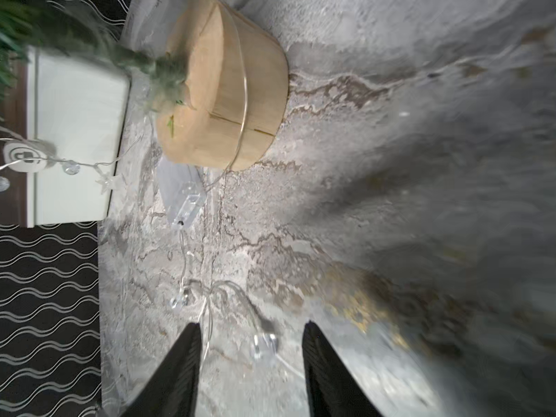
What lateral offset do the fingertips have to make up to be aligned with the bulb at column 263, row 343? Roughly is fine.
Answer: 5 millimeters to the right
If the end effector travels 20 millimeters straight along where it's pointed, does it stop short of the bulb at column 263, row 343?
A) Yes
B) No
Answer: A
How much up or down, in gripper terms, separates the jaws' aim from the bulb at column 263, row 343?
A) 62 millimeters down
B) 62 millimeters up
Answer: A
